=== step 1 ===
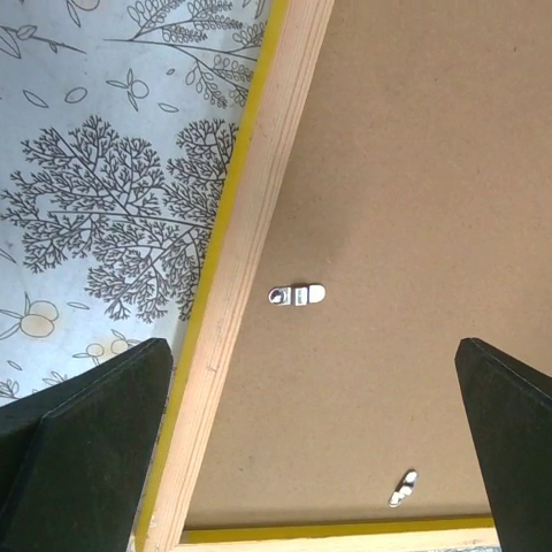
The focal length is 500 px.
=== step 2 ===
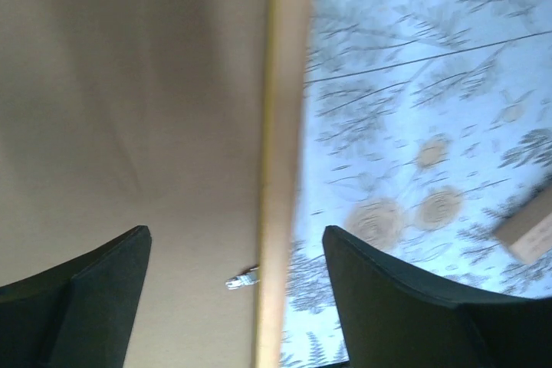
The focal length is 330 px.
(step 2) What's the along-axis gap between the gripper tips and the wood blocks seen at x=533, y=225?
2.6 cm
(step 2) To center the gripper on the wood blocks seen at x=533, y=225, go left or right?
Right
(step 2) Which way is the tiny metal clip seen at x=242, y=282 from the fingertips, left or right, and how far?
Right: 0.2 cm
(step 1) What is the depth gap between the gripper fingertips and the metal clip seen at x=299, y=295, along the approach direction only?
4.8 cm
